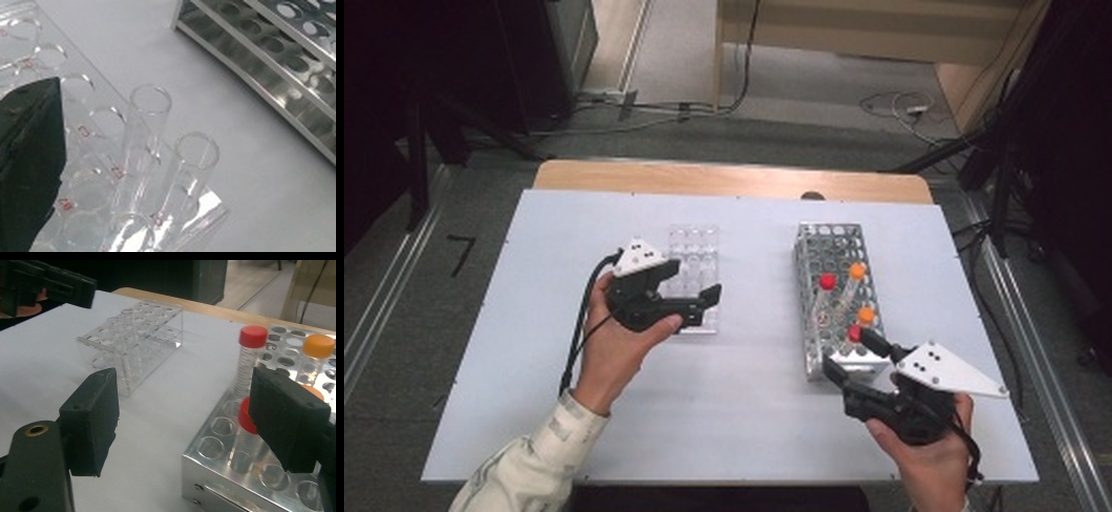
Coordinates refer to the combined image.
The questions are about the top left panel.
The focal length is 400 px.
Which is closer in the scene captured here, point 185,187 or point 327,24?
point 185,187

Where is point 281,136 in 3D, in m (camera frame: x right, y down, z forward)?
(0.085, 0.007, 0.295)

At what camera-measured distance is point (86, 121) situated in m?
0.17

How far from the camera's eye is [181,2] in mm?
323

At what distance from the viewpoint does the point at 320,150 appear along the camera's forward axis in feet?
0.92

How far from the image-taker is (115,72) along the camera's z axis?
11.70 inches

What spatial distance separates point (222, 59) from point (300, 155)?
0.10m

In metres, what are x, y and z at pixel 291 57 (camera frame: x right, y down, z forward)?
(0.087, -0.048, 0.276)

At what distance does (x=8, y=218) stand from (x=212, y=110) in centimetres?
23.6

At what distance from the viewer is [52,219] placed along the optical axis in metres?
0.14

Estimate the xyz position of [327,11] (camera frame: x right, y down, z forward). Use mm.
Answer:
(114, -81, 277)

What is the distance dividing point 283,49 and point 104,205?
0.611ft

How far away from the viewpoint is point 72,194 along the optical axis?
152mm

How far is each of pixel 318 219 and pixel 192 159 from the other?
15.2cm

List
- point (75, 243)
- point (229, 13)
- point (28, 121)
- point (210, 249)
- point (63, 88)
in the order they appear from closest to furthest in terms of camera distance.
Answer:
point (28, 121) < point (75, 243) < point (63, 88) < point (210, 249) < point (229, 13)

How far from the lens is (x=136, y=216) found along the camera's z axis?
0.498 feet

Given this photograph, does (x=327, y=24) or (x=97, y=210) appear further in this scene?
(x=327, y=24)

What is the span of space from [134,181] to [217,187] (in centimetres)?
10.5

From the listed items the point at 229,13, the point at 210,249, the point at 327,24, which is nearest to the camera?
the point at 210,249

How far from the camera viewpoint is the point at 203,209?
0.16 meters

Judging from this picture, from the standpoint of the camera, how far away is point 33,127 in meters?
0.08

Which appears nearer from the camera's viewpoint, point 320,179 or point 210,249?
point 210,249
